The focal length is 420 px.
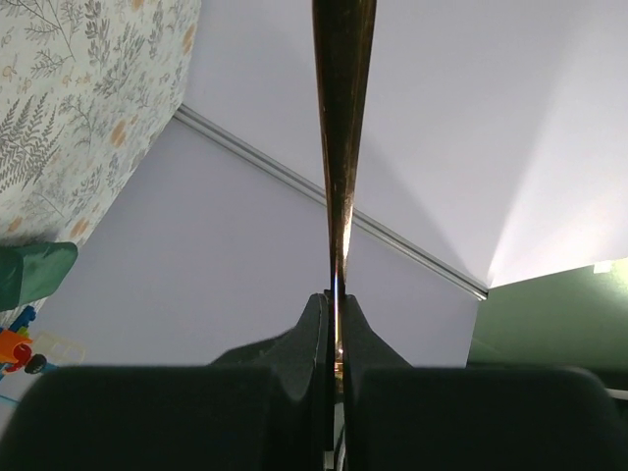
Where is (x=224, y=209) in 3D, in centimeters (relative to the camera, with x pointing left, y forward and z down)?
(20.1, 97.3, -5.9)

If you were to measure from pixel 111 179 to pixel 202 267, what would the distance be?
0.275 m

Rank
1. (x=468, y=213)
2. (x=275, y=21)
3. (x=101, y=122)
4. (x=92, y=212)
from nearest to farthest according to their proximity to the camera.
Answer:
1. (x=101, y=122)
2. (x=275, y=21)
3. (x=92, y=212)
4. (x=468, y=213)

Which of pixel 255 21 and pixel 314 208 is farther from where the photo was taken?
pixel 314 208

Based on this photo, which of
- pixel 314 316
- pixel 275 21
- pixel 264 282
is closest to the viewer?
pixel 314 316

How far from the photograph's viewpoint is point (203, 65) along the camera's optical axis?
2.652 feet

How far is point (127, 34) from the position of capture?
0.468 meters

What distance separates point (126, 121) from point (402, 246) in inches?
28.20

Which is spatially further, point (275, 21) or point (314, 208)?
point (314, 208)

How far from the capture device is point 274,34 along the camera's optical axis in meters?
0.675

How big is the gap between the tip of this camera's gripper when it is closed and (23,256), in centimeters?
44.2

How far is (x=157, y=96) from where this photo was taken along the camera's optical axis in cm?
72.4

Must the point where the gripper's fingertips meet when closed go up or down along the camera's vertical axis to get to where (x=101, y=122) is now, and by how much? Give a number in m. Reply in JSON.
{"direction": "up", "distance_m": 0.161}

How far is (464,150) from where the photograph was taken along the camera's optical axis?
0.728 meters

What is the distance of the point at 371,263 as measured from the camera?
1071mm

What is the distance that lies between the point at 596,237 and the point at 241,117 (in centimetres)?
77.1

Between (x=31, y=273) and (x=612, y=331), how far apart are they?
2278 millimetres

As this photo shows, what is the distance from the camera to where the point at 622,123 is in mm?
567

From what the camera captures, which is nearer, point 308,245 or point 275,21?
point 275,21

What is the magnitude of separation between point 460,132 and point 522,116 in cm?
10.2

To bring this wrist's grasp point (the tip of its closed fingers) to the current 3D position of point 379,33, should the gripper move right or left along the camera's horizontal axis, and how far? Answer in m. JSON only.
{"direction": "right", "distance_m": 0.084}

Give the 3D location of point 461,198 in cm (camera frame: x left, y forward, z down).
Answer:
(-30.6, 85.4, -7.6)

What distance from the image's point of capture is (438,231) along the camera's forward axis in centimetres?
100.4

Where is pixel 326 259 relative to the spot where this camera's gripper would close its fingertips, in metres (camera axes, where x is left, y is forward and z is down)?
(-0.024, 0.889, 0.039)

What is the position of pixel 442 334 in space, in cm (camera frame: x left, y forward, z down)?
(-34.6, 111.2, 26.5)

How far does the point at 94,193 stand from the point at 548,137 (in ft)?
2.358

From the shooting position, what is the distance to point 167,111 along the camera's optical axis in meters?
0.846
